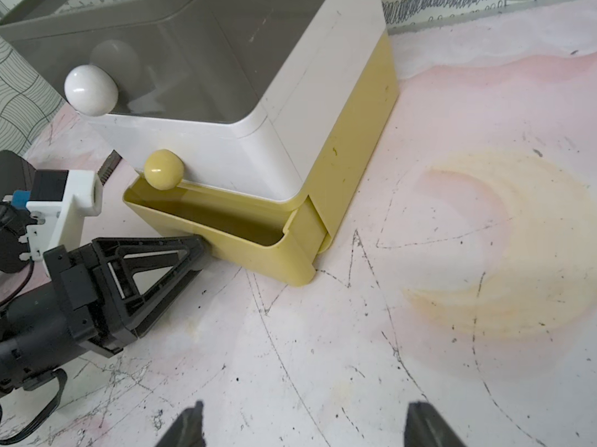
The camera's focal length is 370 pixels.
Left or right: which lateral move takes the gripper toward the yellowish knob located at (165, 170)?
left
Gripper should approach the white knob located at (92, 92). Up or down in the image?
up
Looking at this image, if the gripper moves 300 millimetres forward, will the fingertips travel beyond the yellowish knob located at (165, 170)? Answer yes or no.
yes
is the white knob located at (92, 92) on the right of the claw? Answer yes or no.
no
